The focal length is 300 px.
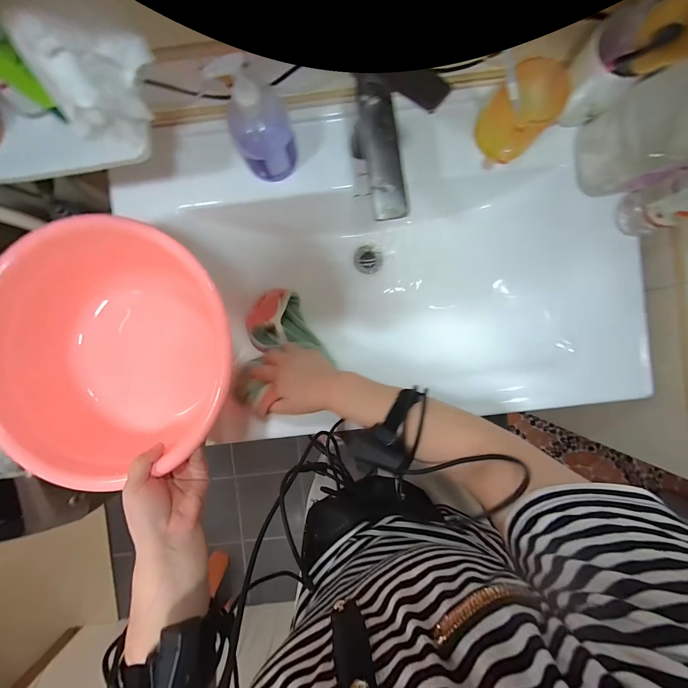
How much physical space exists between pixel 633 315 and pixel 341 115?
54.3 centimetres

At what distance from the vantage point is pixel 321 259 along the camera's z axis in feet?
1.905

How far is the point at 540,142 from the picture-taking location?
479 mm

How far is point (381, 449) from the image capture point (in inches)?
14.07

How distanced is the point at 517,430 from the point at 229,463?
4.348ft

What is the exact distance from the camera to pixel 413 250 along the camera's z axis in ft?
1.990

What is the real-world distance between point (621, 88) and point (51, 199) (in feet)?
2.799

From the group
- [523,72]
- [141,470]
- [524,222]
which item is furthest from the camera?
[524,222]

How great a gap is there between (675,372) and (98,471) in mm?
844

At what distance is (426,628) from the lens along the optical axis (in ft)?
0.648

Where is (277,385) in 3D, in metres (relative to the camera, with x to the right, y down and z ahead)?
(-0.098, 0.061, 0.438)

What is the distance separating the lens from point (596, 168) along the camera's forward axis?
423mm

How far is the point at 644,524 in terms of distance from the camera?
186 mm

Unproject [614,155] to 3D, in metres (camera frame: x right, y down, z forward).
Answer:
(0.364, -0.253, 0.399)

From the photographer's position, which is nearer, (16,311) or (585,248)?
(16,311)

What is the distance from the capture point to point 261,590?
1314mm

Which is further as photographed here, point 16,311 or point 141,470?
point 16,311

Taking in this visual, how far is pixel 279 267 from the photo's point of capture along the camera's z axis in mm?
560

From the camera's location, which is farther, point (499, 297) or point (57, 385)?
point (499, 297)

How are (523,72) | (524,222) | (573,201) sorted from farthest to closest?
1. (524,222)
2. (573,201)
3. (523,72)

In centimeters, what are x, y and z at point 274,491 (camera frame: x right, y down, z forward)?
(-33.5, 71.5, 143.7)

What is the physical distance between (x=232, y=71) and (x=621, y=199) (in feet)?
1.811

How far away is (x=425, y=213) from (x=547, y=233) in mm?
218
